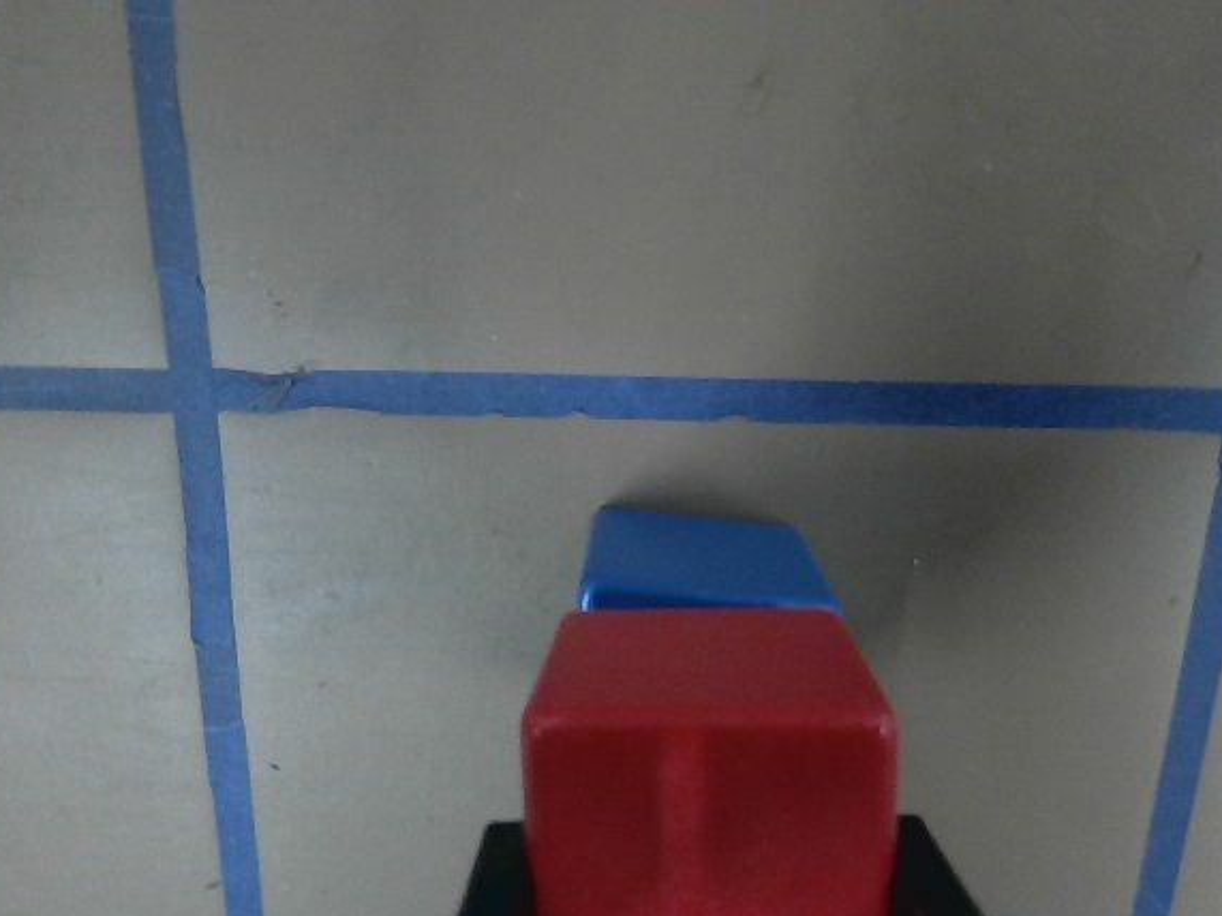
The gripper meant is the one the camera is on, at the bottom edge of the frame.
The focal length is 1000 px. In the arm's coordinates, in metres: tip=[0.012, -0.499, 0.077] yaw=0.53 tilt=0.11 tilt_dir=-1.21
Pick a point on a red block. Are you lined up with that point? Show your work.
Red block: at (707, 837)
Spot straight below the gripper: (700, 871)
Error right in the image ≈ 0.000 m
Error up in the image ≈ 0.017 m
Image right, in the arm's axes = (cos(yaw), sin(yaw)) = (cos(0.53), sin(0.53)) = (0.863, 0.506)
Image up, in the arm's axes = (-sin(yaw), cos(yaw)) = (-0.506, 0.863)
Move = error right × image right + error up × image up = 0.000 × (0.863, 0.506) + 0.017 × (-0.506, 0.863) = (-0.009, 0.015) m
New position = tip + move = (0.012, -0.499) + (-0.009, 0.015) = (0.003, -0.484) m
Length of the move = √((-0.009)² + 0.015²) = 0.017 m
Lined up (within 0.02 m)? 0.017 < 0.02, so yes
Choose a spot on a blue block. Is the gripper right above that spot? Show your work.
Blue block: at (698, 561)
Spot straight below the gripper: (700, 871)
Error right in the image ≈ 0.002 m
Error up in the image ≈ 0.037 m
Image right, in the arm's axes = (cos(yaw), sin(yaw)) = (cos(0.53), sin(0.53)) = (0.863, 0.506)
Image up, in the arm's axes = (-sin(yaw), cos(yaw)) = (-0.506, 0.863)
Move = error right × image right + error up × image up = 0.002 × (0.863, 0.506) + 0.037 × (-0.506, 0.863) = (-0.017, 0.033) m
New position = tip + move = (0.012, -0.499) + (-0.017, 0.033) = (-0.005, -0.466) m
Length of the move = √((-0.017)² + 0.033²) = 0.037 m
Lined up (within 0.02 m)? 0.037 ≥ 0.02, so no
